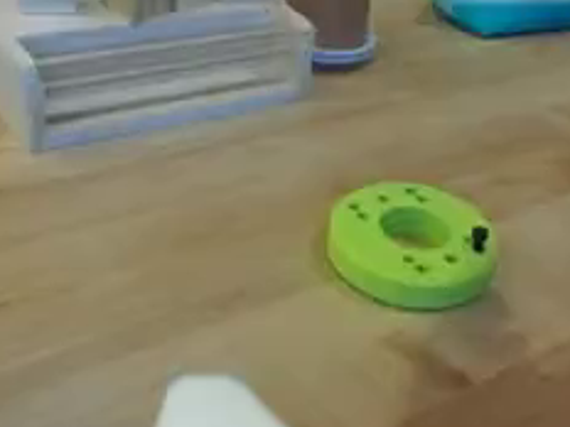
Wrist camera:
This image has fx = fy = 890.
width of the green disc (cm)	8.7
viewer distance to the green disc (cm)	48.3
